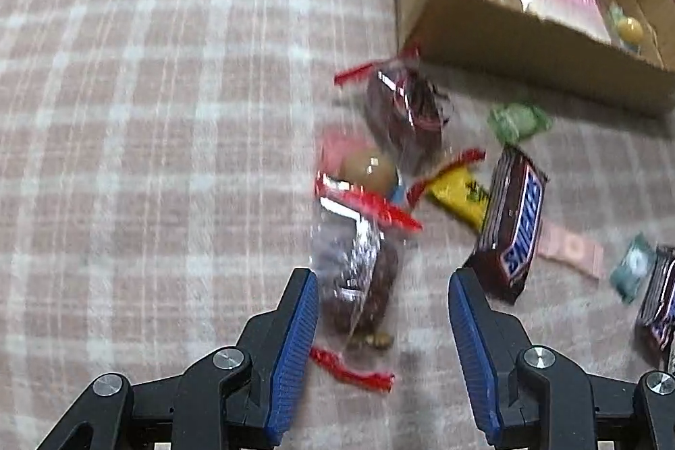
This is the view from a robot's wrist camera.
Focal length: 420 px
- To put the green candy at (x=517, y=121) dead centre, is aiming the camera a bit more to the left the correct fix?
- No.
- Suppose the brown egg-shaped snack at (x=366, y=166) was accidentally set down in the green candy at (x=517, y=121)'s spot. To return it, should it go right or left in this view?
- Left.
